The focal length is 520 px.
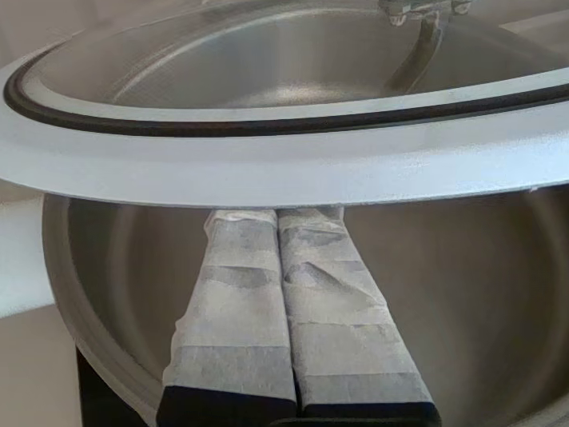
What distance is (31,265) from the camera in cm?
28.0

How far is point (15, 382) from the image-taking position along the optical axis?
341 mm

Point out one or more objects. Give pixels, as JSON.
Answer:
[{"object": "lid", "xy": [354, 140]}]

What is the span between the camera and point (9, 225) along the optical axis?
0.960 feet

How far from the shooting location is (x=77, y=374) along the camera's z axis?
1.126 ft

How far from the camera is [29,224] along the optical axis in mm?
293

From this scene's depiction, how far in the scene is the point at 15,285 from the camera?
10.87 inches
